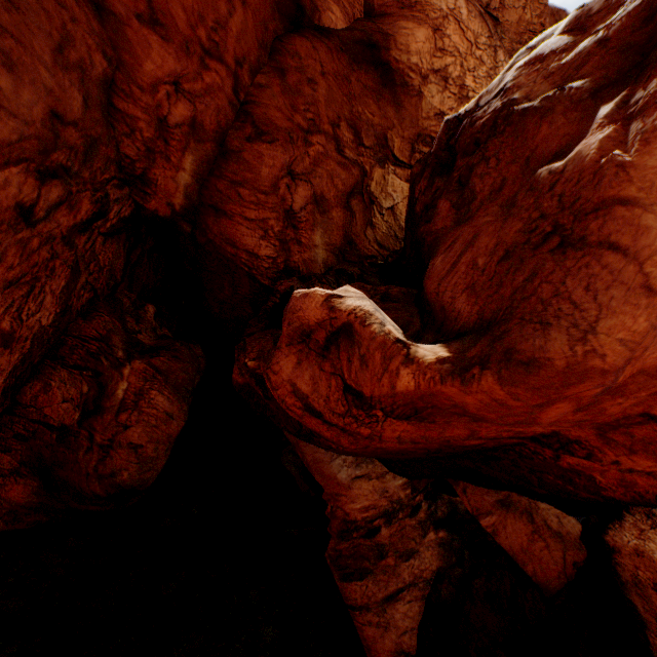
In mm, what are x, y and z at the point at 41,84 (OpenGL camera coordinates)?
(-7492, 6367, -8578)

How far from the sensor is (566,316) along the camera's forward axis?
370cm

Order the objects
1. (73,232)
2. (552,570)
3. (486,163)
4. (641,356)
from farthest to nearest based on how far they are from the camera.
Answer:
(73,232) > (552,570) > (486,163) > (641,356)

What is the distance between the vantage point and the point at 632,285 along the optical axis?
11.2 ft

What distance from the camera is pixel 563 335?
361 cm

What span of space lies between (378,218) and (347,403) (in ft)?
33.9

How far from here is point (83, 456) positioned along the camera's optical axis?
448 inches

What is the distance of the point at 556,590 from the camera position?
873cm

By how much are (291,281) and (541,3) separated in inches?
880

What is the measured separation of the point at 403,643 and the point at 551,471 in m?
6.85

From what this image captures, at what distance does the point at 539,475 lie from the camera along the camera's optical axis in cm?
766

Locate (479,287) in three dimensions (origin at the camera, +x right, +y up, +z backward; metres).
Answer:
(2.28, 0.61, -4.95)

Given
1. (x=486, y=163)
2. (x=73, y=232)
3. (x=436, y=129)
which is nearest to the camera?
(x=486, y=163)

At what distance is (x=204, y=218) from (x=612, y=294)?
14.3 meters

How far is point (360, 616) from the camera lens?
9.88 m

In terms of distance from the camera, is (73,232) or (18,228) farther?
(73,232)

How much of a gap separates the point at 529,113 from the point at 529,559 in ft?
36.4

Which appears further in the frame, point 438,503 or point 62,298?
point 438,503

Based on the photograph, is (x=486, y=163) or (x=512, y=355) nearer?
(x=512, y=355)

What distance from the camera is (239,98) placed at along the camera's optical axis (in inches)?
484

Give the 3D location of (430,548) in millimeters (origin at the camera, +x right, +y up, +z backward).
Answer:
(3505, -7557, -11273)

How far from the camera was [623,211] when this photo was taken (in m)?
3.61

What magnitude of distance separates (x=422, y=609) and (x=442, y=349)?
999 cm
